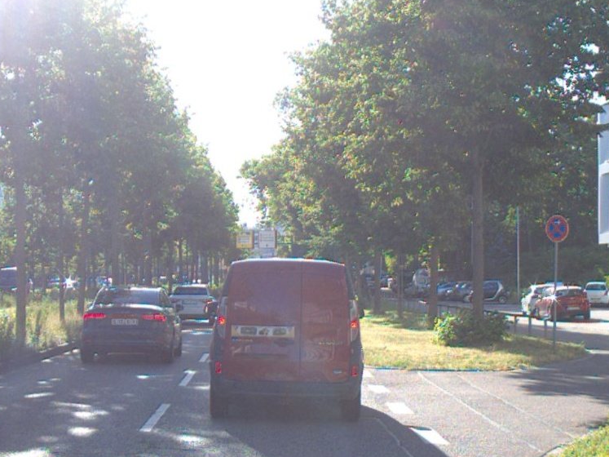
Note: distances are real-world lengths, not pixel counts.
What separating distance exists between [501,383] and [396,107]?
10126 mm

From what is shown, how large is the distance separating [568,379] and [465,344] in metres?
8.39

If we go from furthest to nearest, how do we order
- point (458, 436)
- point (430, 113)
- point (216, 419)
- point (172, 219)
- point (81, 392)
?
point (172, 219) → point (430, 113) → point (81, 392) → point (216, 419) → point (458, 436)

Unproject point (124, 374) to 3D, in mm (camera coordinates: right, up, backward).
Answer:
(-2912, -2252, -21199)

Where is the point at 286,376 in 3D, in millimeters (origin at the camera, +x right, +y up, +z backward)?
(-186, -1483, -13780)

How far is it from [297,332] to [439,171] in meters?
20.1

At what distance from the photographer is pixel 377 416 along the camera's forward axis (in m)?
15.4

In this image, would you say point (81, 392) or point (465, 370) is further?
point (465, 370)

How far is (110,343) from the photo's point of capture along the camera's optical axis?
23303mm

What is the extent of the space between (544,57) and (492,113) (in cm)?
173

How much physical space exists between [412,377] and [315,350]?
7.70 meters

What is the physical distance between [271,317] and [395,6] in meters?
18.2

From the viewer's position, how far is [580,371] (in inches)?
910

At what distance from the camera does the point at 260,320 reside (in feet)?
46.4

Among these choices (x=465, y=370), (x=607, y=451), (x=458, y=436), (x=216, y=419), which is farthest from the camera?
(x=465, y=370)

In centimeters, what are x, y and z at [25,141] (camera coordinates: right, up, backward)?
(-642, 191, -3028)

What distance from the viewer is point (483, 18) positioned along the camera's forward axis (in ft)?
95.4

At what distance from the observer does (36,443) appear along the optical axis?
12.2 metres

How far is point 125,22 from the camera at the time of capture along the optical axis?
32.9m

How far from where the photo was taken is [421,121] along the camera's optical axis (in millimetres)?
30165

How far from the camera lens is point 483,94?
29.0 m

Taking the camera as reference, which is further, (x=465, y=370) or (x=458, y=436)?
(x=465, y=370)

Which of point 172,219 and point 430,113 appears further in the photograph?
point 172,219
